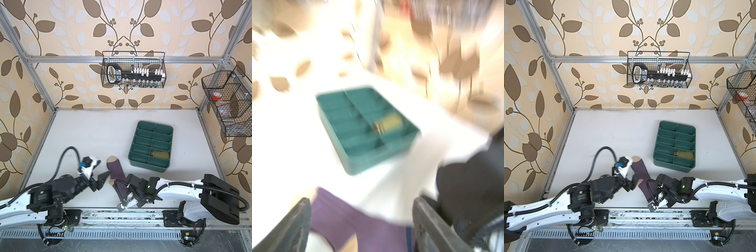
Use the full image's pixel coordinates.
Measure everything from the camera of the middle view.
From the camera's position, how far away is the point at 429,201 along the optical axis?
0.24 meters

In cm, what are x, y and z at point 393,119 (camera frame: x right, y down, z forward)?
(4.4, -1.8, 44.6)

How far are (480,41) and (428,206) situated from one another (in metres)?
0.68

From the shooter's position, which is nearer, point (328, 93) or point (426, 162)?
point (426, 162)

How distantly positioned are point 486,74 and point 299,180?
734 millimetres

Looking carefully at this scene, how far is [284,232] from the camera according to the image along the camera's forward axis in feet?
0.20

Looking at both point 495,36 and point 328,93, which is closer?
point 328,93

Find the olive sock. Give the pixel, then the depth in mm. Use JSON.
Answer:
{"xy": [390, 123], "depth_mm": 433}

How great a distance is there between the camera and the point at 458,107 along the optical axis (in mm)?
702

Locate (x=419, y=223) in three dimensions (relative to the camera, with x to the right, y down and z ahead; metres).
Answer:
(0.024, 0.055, 0.088)

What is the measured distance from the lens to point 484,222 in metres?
0.13

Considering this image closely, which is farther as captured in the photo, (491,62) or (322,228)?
(491,62)

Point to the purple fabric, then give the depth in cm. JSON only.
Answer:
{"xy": [346, 220], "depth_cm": 28.5}

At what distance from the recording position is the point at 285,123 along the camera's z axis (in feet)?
1.49

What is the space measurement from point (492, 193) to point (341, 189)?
286mm

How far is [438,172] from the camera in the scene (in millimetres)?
172

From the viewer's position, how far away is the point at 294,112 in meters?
0.50

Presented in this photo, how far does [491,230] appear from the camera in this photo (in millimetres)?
133

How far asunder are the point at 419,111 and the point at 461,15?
1.207 feet
